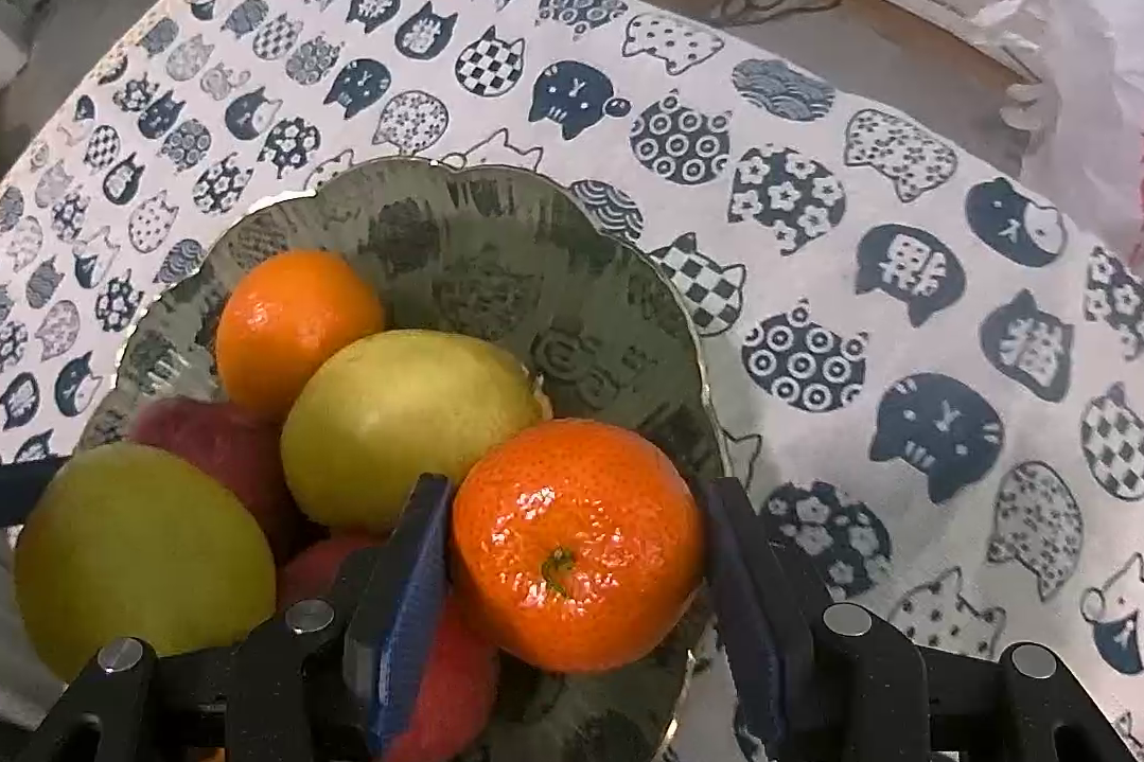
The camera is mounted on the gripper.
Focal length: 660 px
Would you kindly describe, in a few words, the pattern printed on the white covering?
Dark blue cat heads
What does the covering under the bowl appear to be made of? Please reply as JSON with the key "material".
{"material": "fabric"}
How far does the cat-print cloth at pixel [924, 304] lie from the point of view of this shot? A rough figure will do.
19 cm.
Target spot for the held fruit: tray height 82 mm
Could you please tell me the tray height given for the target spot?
The tray height given for the target spot is 82 mm.
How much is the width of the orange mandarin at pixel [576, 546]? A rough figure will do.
4 cm.
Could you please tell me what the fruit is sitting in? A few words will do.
A scalloped, see-through bowl
